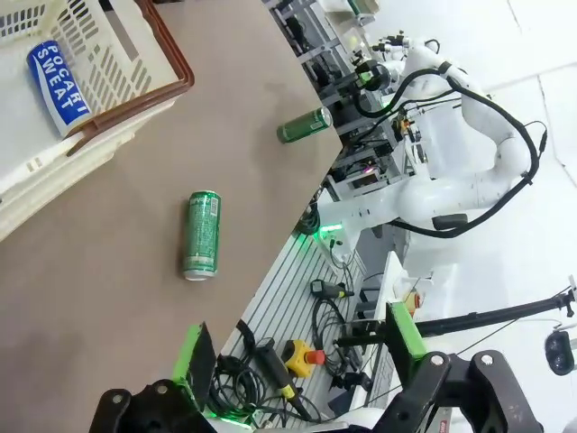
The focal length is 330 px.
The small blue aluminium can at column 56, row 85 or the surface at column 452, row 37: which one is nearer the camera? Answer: the small blue aluminium can at column 56, row 85
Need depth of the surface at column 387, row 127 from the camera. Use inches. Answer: approximately 100.8 inches
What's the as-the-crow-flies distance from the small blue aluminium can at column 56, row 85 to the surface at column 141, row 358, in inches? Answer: approximately 14.8 inches
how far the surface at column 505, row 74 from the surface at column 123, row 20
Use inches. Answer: approximately 171.3 inches
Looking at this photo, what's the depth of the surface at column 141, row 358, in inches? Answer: approximately 15.2 inches
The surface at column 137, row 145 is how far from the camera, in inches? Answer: approximately 18.2 inches
